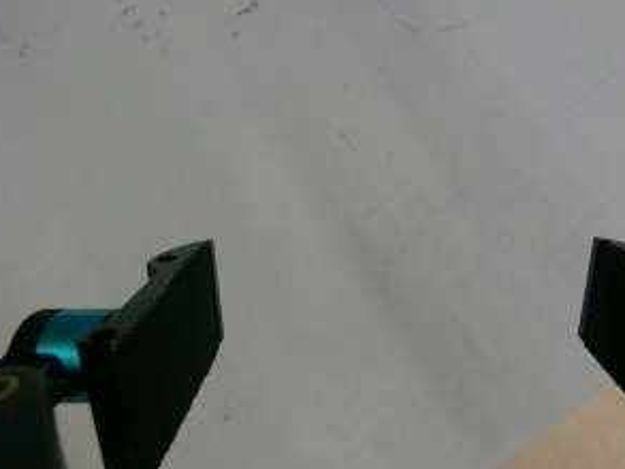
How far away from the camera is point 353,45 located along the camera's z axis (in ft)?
0.846

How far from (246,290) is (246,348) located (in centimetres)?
3.0

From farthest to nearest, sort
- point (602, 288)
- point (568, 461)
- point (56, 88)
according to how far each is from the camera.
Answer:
point (56, 88), point (568, 461), point (602, 288)

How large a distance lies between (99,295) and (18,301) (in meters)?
0.046

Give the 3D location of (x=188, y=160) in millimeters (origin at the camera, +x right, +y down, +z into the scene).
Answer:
(-68, -41, 263)

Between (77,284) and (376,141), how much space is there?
7.12 inches

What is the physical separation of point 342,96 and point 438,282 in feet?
0.374

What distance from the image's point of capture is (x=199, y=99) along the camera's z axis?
265 millimetres

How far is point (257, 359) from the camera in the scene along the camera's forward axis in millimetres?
248

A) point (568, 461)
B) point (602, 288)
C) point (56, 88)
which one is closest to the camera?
point (602, 288)

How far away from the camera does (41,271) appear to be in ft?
0.877

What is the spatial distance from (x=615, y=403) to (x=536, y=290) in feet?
0.230

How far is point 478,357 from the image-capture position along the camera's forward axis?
235 mm

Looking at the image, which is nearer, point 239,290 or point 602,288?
point 602,288

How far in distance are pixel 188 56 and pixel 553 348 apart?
0.255 meters

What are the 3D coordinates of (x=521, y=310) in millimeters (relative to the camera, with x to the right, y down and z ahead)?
(110, 40, 234)

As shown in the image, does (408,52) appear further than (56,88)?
No

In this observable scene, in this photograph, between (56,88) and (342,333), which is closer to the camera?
(342,333)

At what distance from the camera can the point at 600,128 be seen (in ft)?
0.780

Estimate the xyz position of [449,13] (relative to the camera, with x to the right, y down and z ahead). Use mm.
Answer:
(76, -123, 253)

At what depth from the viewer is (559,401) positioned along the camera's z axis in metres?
0.228

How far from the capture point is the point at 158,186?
0.865ft

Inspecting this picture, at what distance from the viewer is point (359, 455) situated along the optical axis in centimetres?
23.7
